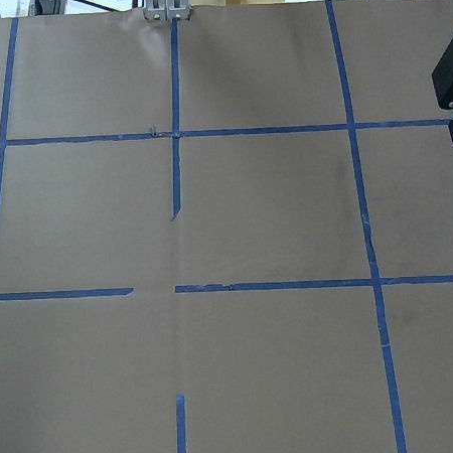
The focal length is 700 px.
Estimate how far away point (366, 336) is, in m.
0.844
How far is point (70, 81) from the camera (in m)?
1.034
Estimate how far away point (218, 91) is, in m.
1.006
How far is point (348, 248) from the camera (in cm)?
89.5
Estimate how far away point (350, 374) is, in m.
0.827
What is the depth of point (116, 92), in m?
1.019
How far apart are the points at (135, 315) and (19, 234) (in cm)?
19.8
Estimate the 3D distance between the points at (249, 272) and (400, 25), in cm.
46.8
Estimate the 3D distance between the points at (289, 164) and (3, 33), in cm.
49.4
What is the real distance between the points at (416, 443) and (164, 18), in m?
0.697
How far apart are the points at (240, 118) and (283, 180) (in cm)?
11.9
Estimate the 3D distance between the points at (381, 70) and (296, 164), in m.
0.202
